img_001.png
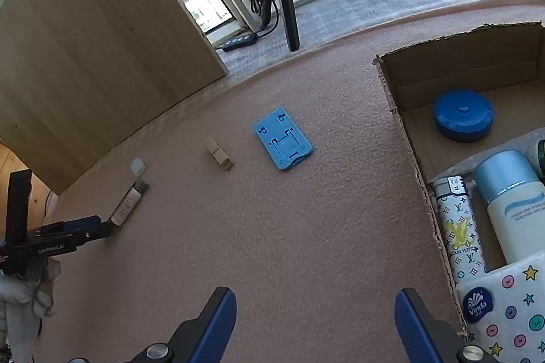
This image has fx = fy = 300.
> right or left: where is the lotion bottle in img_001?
right
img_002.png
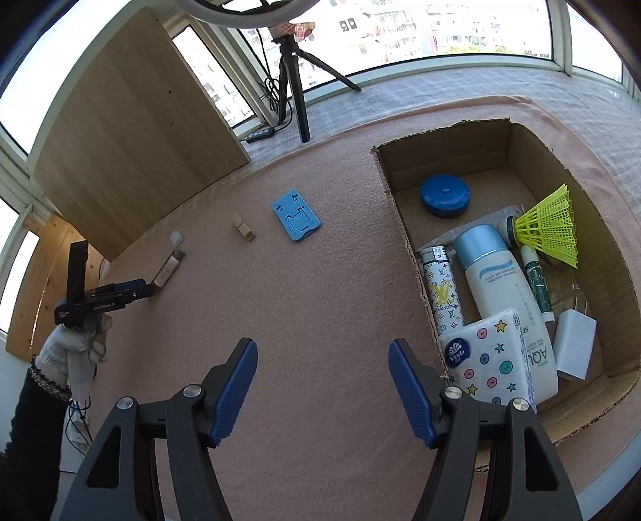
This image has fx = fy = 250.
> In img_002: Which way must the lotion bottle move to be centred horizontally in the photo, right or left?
left
